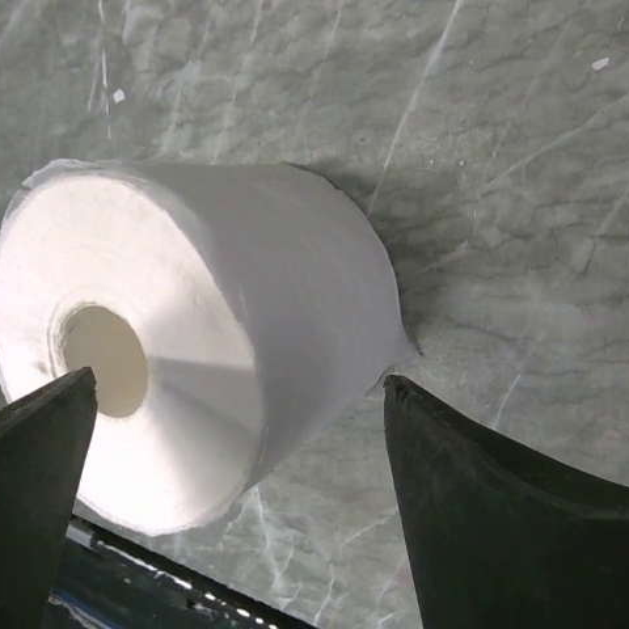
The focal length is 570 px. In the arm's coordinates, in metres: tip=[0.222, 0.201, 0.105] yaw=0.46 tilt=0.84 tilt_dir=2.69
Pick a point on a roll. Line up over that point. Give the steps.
Roll: at (190, 329)
Going straight down, the gripper lands at: (236, 383)
Offset right in the image: about -0.009 m
Offset up in the image: about 0.015 m
Image right, in the arm's axes = (cos(yaw), sin(yaw)) = (cos(0.46), sin(0.46)) = (0.896, 0.444)
Image up, in the arm's axes = (-sin(yaw), cos(yaw)) = (-0.444, 0.896)
Move = offset right * image right + offset up * image up = -0.009 * (0.896, 0.444) + 0.015 * (-0.444, 0.896) = (-0.015, 0.009) m
New position = tip + move = (0.222, 0.201) + (-0.015, 0.009) = (0.207, 0.210) m
Distance to move = sqrt((-0.015)^2 + 0.009^2) = 0.017 m
Lined up before the move (within 0.02 m)? 0.017 < 0.02, so yes
